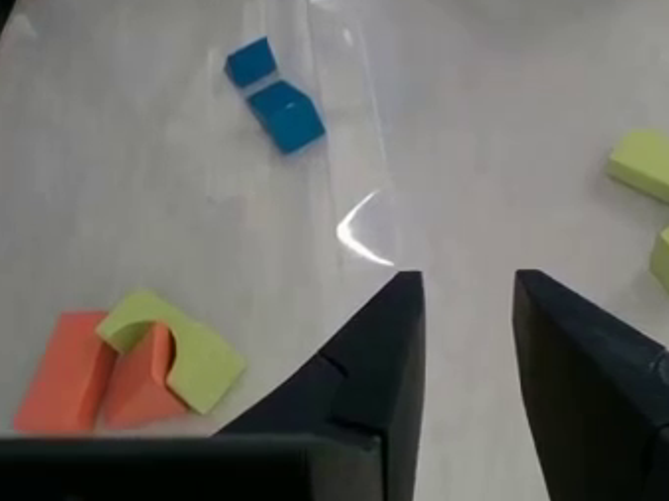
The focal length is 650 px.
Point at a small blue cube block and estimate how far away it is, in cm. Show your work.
Location: (282, 107)
Edge pixels: (264, 128), (311, 101)
Span in the image = √((311 − 264)² + (128 − 101)²) = 54 px
Actual span ≈ 3.3 cm
Distance from the camera = focal length × actual span ÷ span in the image = 650 × 3.3 ÷ 54 = 39.7 cm
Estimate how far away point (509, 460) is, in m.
0.27
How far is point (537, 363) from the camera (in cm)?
9.1
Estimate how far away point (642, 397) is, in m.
0.07
